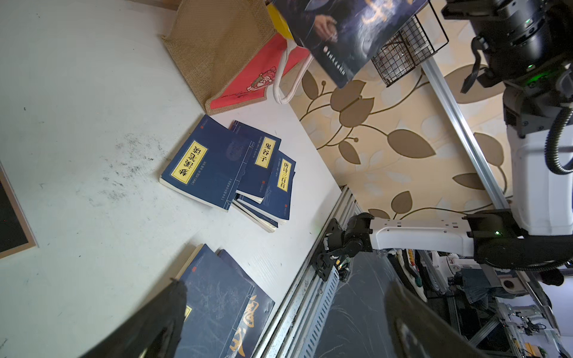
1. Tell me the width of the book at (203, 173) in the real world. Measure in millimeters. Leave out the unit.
126
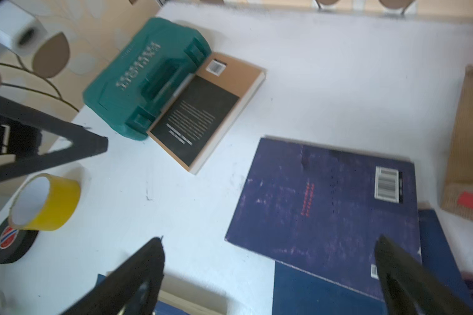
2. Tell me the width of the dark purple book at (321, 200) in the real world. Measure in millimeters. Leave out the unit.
151
